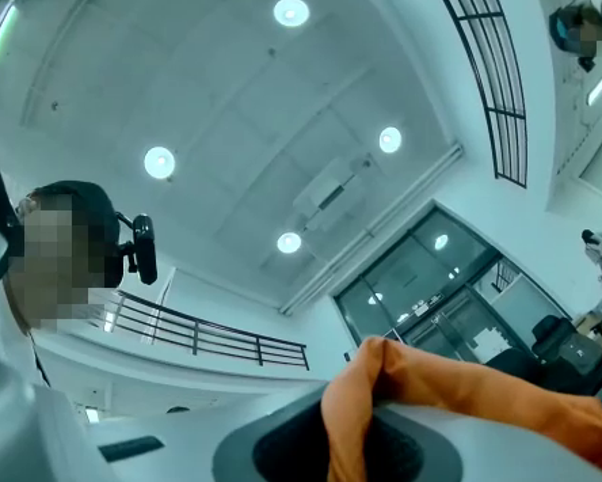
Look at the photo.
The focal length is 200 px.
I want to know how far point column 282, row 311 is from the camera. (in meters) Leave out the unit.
5.57

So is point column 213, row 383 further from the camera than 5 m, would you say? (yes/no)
No

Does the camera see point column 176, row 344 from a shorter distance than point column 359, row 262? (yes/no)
Yes

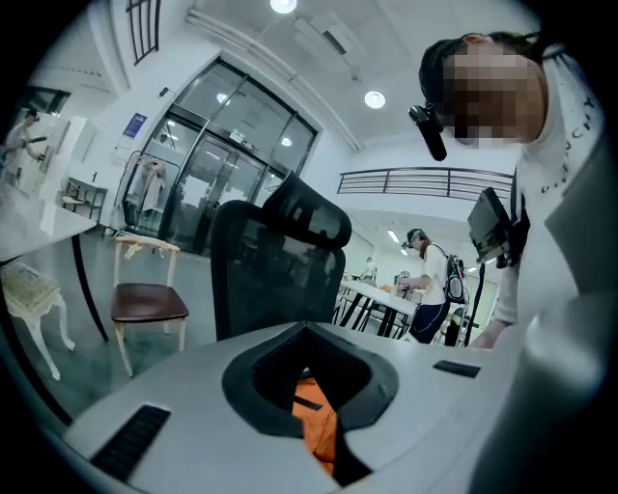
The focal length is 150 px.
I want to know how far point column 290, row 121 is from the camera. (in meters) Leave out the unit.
3.43

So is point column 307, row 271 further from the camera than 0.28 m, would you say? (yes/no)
Yes

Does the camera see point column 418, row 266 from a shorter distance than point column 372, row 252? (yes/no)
Yes

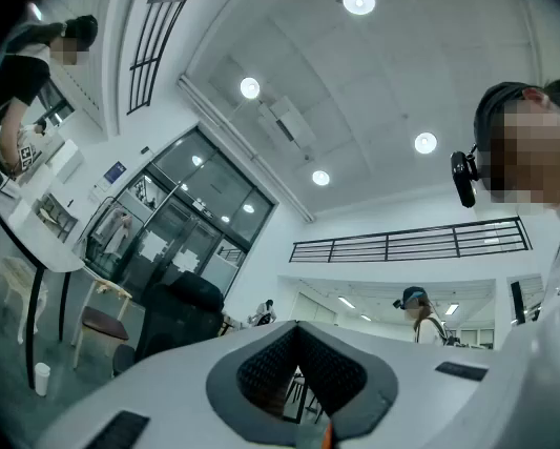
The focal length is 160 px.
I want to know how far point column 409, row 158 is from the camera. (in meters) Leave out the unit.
3.74

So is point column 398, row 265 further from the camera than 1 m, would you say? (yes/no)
Yes

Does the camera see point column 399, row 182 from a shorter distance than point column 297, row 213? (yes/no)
Yes

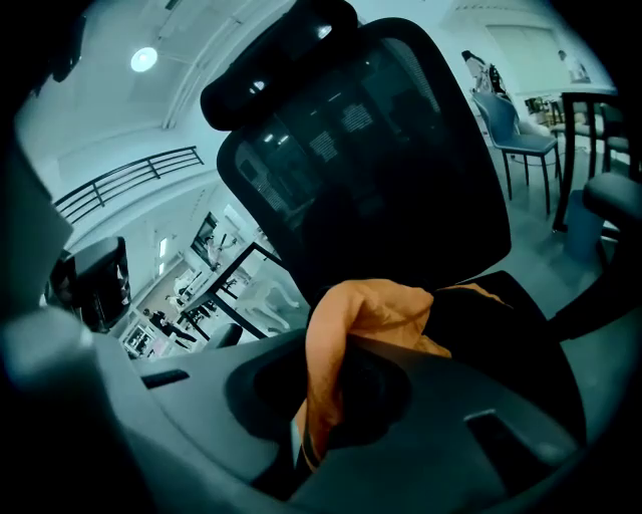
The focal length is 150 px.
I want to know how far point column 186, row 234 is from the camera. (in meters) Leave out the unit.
4.69

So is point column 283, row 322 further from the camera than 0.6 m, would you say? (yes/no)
Yes

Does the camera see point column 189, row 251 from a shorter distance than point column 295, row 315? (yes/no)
No

